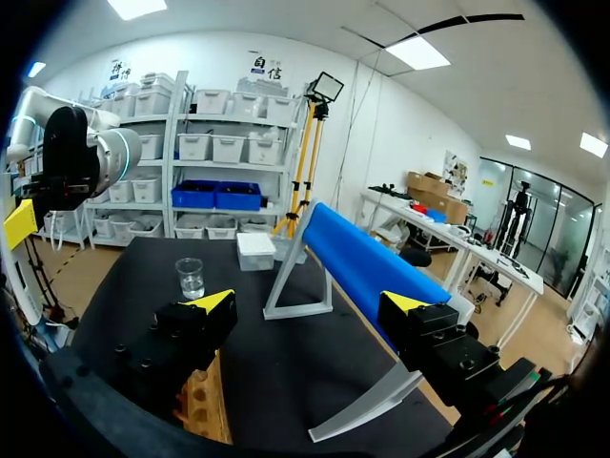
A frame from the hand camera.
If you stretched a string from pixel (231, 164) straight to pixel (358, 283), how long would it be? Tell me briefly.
~1.67 m

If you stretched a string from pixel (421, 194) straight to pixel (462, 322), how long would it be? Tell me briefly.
~3.27 m

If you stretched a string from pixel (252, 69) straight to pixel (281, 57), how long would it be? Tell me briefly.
~0.39 m

